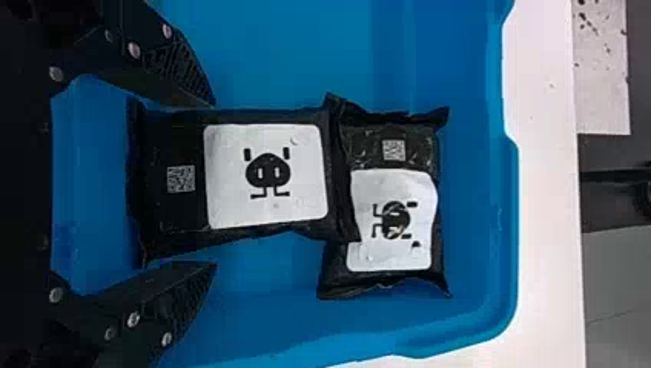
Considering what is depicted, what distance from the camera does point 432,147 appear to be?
0.23 meters

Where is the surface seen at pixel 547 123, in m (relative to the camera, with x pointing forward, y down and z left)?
(0.330, -0.059, -0.216)

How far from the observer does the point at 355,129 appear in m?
0.21

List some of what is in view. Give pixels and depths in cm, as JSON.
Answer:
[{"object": "white printed label", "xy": [418, 256], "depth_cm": 22.2}]

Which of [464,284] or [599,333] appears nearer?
[464,284]

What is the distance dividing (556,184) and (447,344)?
234mm

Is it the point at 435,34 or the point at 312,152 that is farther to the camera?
the point at 435,34

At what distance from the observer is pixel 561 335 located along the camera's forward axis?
33.0 centimetres

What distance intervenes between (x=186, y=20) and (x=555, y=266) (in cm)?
38.3

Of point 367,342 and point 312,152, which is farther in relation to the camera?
point 312,152

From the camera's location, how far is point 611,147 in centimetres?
157.3

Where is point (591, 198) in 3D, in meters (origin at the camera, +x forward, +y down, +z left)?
(1.521, 0.074, -1.202)

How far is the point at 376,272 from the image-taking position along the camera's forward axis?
217 mm

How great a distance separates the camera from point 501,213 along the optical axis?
0.20 meters

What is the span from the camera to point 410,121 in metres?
0.23

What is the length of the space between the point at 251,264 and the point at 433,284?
0.13 meters

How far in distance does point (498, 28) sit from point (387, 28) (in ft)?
0.26

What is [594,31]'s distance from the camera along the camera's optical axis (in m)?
1.53
